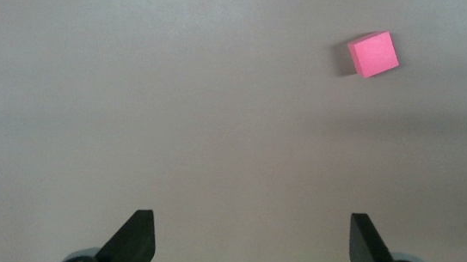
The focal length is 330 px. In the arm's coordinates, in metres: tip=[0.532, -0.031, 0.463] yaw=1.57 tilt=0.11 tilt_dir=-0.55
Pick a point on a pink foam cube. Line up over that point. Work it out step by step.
Pink foam cube: at (372, 51)
Where the gripper would land: (283, 92)
Error right in the image ≈ 0.150 m
Error up in the image ≈ 0.077 m
Image right, in the arm's axes = (cos(yaw), sin(yaw)) = (cos(1.57), sin(1.57)) = (0.001, 1.000)
Image up, in the arm's axes = (-sin(yaw), cos(yaw)) = (-1.000, 0.001)
Move = error right * image right + error up * image up = 0.150 * (0.001, 1.000) + 0.077 * (-1.000, 0.001) = (-0.077, 0.150) m
Target = tip + move = (0.532, -0.031) + (-0.077, 0.150) = (0.455, 0.119) m
Distance to move = sqrt((-0.077)^2 + 0.150^2) = 0.169 m
Lined up before moving (within 0.02 m)? 0.169 >= 0.02, so no
